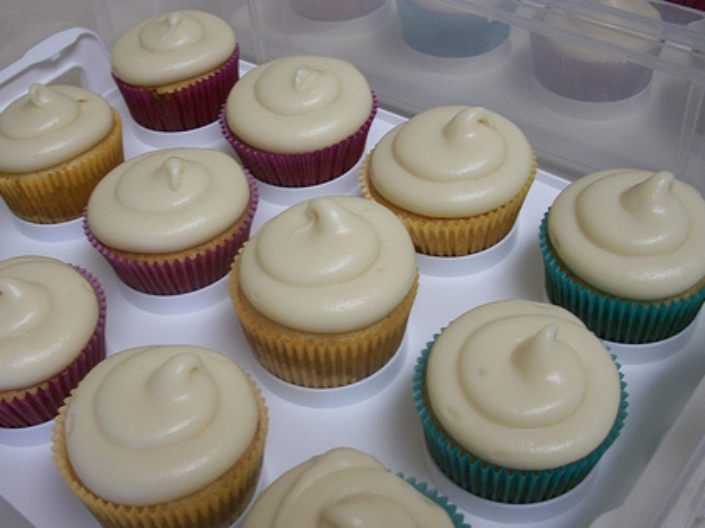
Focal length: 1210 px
Weighing the cupcake liner at column 172, row 513 against the point at column 193, row 117 for camera distance, the nearer is the cupcake liner at column 172, row 513.
The camera sees the cupcake at column 162, row 444 at a depth of 16 inches.
From the cupcake at column 162, row 444 to the teal cupcake liner at column 500, row 474 it is 4 inches.
From the lens, the purple cupcake liner at column 44, row 392 is about 18 inches away.
Along the camera's viewing axis, the point at column 53, row 113 is 21 inches out.
Relative to the camera, the teal cupcake liner at column 500, row 474 sits at a depth of 16 inches.
The z-distance from the camera to the point at column 587, row 201 is 18 inches.
